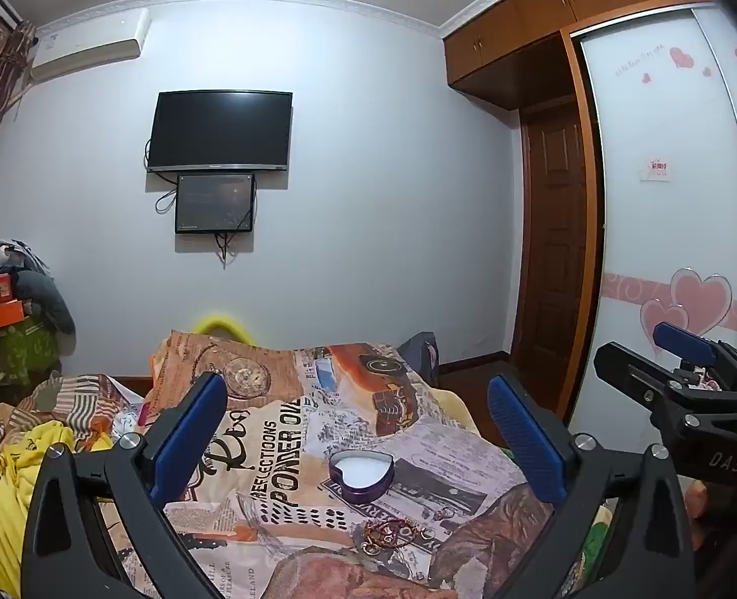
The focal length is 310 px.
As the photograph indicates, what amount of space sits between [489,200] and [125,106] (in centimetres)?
241.2

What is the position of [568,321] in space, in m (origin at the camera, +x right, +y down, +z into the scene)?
(1.342, 0.160, 1.773)

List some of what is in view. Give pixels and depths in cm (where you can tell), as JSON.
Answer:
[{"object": "red cord bracelet", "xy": [390, 531]}, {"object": "wall TV", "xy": [219, 132], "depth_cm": 123.5}, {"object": "printed bedspread", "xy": [275, 425], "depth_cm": 53.7}, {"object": "purple heart-shaped tin", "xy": [361, 474], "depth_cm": 42.6}]

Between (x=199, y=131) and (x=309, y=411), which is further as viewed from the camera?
(x=199, y=131)

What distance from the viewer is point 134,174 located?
1152 millimetres

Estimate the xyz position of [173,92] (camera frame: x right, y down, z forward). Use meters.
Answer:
(-0.978, -1.032, 1.077)

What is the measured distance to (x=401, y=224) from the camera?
1.796m

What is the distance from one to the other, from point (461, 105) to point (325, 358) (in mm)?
1920

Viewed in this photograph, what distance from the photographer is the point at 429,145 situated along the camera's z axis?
1774 mm

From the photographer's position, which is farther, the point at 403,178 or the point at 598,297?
the point at 403,178

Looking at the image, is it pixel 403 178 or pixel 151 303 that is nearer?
pixel 151 303

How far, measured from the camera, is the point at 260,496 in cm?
35.3

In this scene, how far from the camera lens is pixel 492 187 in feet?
6.692

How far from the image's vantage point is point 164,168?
116.4 centimetres

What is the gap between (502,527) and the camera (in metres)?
0.299

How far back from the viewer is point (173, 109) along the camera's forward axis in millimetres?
1105

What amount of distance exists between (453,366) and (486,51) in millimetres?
2141

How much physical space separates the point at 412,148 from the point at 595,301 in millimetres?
1341
